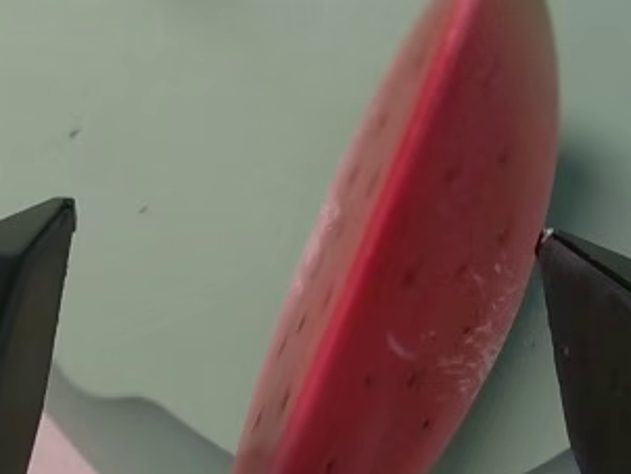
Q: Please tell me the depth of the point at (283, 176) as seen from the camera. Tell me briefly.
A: It's roughly 7.5 inches from the lens.
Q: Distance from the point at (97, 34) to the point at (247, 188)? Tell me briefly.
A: About 2.4 inches, straight-line.
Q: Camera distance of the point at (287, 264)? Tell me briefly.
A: It's about 7.4 inches away.
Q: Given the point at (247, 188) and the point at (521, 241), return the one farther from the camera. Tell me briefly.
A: The point at (247, 188), I'd say.
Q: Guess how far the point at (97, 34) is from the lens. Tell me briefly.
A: 8.2 inches, roughly.
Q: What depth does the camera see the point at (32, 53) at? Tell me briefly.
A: The point at (32, 53) sits about 8.4 inches away.
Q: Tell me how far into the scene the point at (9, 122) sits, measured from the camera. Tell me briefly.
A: I'd say 8.4 inches.
